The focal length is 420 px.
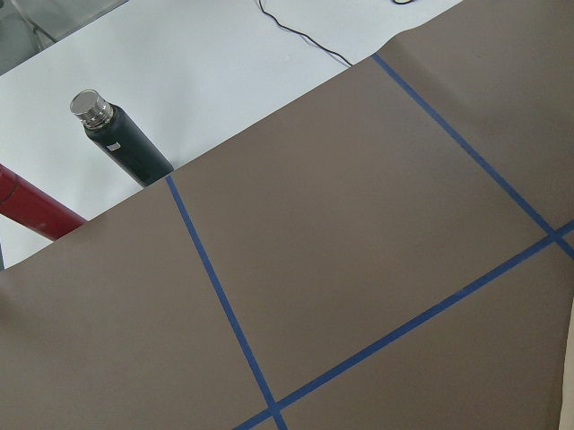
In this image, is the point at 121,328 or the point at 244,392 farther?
the point at 121,328

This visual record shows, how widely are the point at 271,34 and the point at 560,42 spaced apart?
0.56m

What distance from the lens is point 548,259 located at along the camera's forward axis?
0.50 meters

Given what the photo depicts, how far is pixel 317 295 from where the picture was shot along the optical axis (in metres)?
0.55

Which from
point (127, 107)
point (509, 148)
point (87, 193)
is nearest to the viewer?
point (509, 148)

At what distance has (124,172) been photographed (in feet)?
2.85

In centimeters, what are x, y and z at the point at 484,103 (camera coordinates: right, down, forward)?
(29.0, -16.8, 61.4)

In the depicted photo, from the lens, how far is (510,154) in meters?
0.57

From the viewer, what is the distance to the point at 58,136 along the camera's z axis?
3.160ft

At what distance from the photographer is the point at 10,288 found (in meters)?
0.66

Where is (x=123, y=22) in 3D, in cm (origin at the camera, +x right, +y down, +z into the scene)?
(-42.7, -50.8, 108.4)

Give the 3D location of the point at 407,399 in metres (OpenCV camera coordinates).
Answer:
(0.136, 0.206, 0.473)

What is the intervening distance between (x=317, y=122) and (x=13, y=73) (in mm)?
918

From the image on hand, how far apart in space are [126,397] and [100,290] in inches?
6.45

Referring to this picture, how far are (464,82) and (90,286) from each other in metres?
0.65

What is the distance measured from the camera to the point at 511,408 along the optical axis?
1.463 ft

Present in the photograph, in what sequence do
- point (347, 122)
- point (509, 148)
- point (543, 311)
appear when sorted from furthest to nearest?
1. point (347, 122)
2. point (509, 148)
3. point (543, 311)

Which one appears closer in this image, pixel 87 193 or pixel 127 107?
pixel 87 193

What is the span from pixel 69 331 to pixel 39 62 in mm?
831

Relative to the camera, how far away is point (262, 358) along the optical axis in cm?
52.8

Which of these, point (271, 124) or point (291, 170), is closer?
point (291, 170)

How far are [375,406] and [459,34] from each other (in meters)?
0.58

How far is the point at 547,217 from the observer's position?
0.52 m
